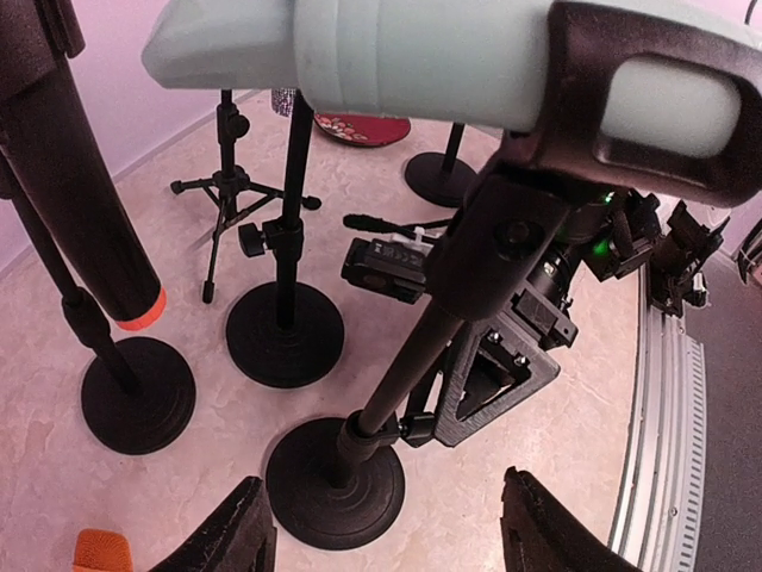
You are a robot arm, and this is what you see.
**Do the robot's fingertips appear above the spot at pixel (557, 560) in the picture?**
Yes.

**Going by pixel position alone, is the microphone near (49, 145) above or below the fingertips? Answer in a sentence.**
The microphone near (49, 145) appears above the fingertips in the image.

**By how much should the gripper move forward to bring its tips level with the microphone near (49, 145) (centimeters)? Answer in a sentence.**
In the pointing direction, the distance still to close between the jaws and the microphone near (49, 145) is 5.6 cm.

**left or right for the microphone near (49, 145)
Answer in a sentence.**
Aligning the TCP with the microphone near (49, 145) requires a shift to the left.

